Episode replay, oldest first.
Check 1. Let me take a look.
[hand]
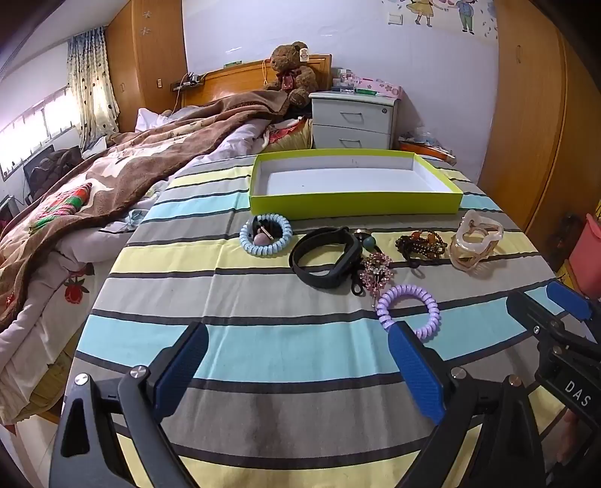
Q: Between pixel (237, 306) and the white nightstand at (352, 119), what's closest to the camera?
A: Of pixel (237, 306) and the white nightstand at (352, 119), the shallower in depth is pixel (237, 306).
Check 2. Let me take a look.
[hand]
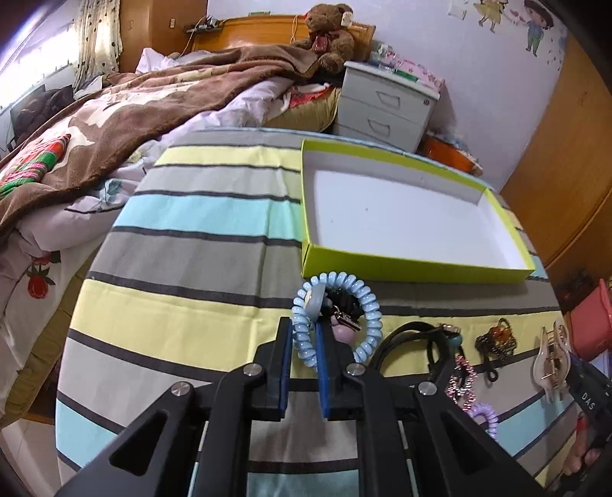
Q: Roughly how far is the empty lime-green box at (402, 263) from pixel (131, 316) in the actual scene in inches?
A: Taking depth into account, the empty lime-green box at (402, 263) and pixel (131, 316) are 7 inches apart.
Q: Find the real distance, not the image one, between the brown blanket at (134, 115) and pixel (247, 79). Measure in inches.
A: Pixel (247, 79) lies at a distance from the brown blanket at (134, 115) of about 14 inches.
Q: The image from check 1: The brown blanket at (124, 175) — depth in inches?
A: The brown blanket at (124, 175) is at a depth of 22 inches.
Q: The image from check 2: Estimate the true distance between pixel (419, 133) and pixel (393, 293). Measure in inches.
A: Measured point to point, pixel (419, 133) and pixel (393, 293) are 36 inches apart.
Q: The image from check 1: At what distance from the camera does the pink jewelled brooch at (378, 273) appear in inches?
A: The camera sees the pink jewelled brooch at (378, 273) at a depth of 7 inches.
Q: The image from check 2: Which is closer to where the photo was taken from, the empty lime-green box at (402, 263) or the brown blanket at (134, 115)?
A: Between the brown blanket at (134, 115) and the empty lime-green box at (402, 263), the nearer to the camera turns out to be the empty lime-green box.
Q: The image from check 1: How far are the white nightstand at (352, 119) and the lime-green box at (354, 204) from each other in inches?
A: The direct distance between the white nightstand at (352, 119) and the lime-green box at (354, 204) works out to 35 inches.
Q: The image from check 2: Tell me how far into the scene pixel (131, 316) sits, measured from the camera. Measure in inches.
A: Along the camera's viewing axis, pixel (131, 316) is 5 inches out.
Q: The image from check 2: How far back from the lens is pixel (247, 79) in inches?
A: The camera sees pixel (247, 79) at a depth of 22 inches.
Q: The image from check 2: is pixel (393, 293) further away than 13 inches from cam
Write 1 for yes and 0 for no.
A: 0
